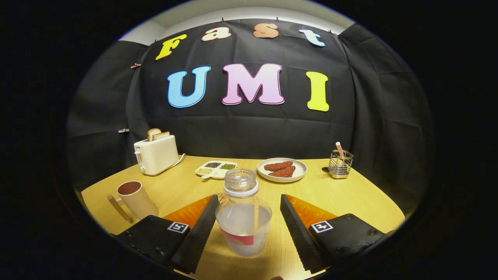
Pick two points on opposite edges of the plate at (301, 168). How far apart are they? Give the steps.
Physical size ~ 18.9 cm
Edges: (257, 169), (307, 169)
Size in pixels = 307 - 257 = 50 px
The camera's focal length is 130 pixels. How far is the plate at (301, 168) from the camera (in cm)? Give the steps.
Distance from the camera = focal length * physical size / size in pixels = 130 * 18.9 / 50 = 49.1 cm
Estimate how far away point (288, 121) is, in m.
0.63
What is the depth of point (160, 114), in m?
0.68
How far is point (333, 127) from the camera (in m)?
0.62
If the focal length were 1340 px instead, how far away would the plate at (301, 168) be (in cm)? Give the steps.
Distance from the camera = focal length * physical size / size in pixels = 1340 * 18.9 / 50 = 506.5 cm
